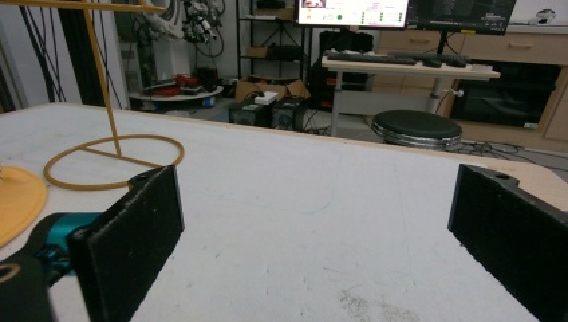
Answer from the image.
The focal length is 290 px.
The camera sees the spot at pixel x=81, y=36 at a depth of 42.6 inches.
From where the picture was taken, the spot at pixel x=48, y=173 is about 13.0 inches away.
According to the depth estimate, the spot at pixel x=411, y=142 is 39.8 inches from the camera.
